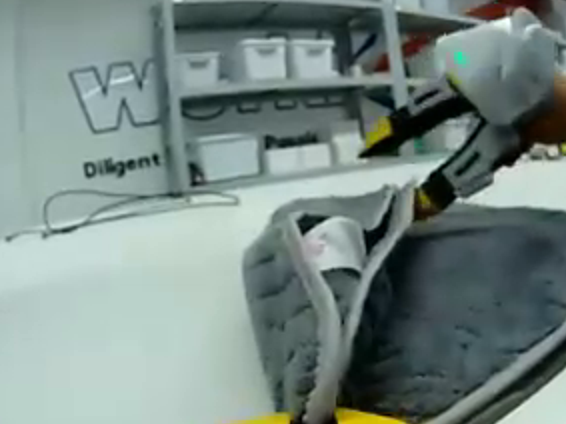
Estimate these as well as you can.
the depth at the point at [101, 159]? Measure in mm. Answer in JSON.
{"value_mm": 2629}
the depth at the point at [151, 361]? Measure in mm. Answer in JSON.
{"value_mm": 200}
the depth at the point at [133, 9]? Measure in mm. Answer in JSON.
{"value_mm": 2627}
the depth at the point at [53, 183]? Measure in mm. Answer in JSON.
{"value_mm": 2493}
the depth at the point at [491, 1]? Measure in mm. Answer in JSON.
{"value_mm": 3886}
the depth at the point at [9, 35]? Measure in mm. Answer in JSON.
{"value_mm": 2146}
